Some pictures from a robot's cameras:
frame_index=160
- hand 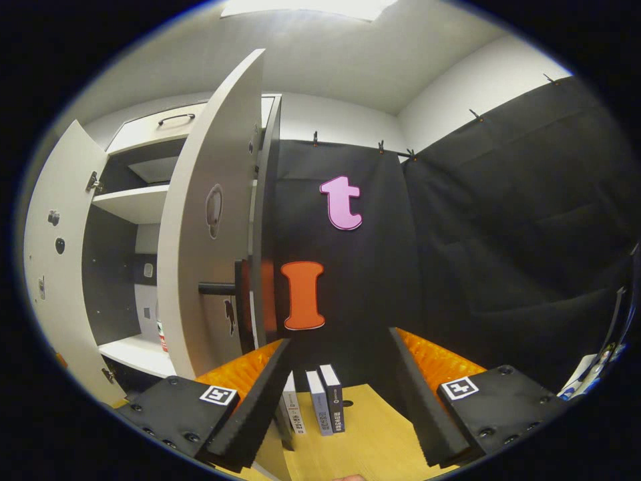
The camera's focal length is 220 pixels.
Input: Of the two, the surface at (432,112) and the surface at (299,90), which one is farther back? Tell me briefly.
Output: The surface at (299,90) is more distant.
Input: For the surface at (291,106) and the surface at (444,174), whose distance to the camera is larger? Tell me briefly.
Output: The surface at (291,106) is deeper.
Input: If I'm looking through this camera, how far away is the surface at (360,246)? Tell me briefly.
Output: 0.87 m or so.
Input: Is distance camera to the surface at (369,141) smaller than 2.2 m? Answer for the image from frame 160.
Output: yes
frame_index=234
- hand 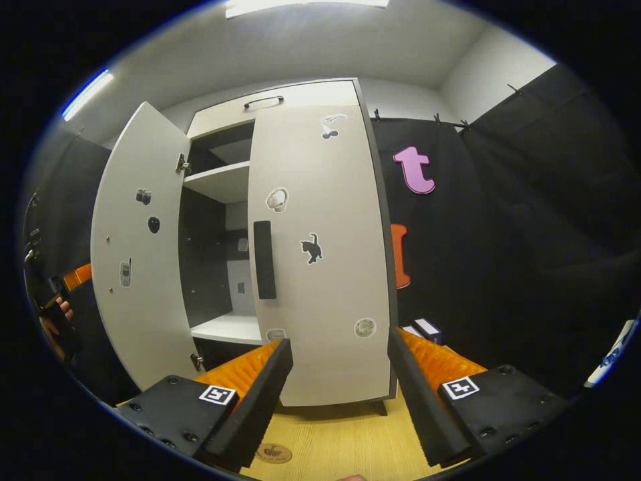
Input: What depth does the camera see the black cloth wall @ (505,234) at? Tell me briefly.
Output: About 0.74 m.
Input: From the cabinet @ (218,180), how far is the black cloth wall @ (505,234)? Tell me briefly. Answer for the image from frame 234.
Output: Around 1.19 m.
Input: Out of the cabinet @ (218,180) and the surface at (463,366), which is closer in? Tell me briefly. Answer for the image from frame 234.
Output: the surface at (463,366)
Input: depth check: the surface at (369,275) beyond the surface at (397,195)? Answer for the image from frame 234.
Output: no
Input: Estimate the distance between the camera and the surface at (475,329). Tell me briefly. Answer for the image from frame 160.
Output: Depth: 0.64 m.
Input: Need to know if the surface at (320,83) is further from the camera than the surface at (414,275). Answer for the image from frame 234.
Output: no
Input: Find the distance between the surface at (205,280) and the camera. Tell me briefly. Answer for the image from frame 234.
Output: That's 0.57 m.
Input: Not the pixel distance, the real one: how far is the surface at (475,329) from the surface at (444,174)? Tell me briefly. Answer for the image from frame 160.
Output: Roughly 0.80 m in a straight line.
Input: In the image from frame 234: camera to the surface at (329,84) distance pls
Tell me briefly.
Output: 0.45 m from the camera.
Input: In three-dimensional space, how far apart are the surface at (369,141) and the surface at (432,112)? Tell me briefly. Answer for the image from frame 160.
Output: About 0.67 m apart.
